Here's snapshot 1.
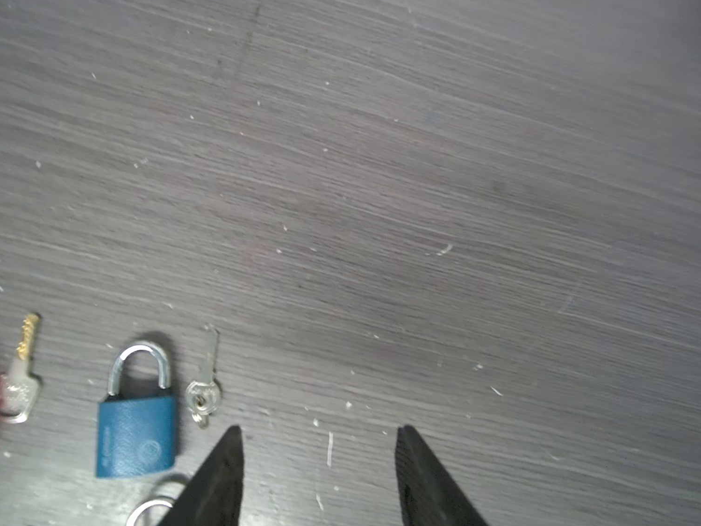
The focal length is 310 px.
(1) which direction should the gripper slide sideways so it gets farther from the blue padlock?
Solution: right
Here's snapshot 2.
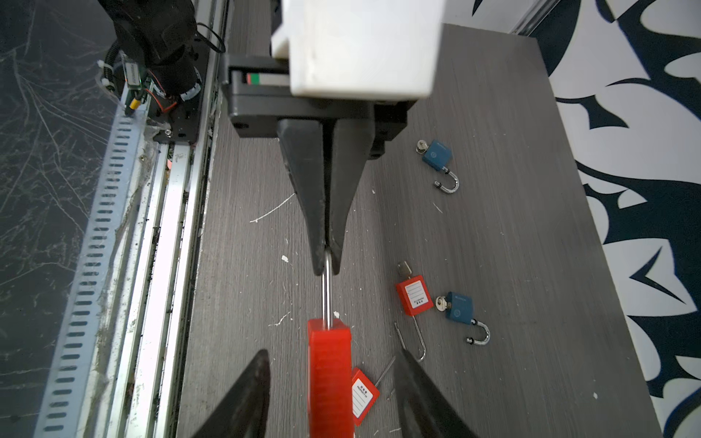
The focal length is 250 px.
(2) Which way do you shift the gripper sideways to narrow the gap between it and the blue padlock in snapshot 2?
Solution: right
